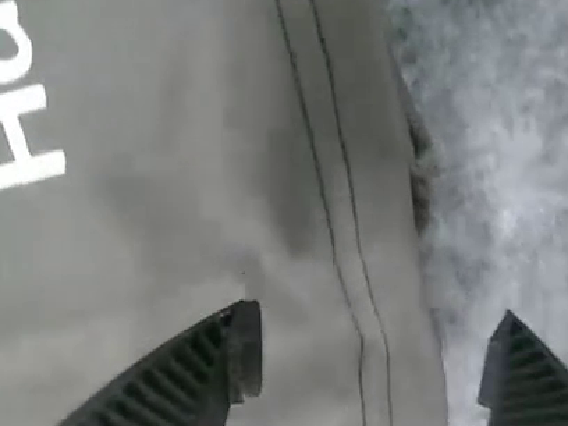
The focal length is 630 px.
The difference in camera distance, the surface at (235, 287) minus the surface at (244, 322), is 4 cm.
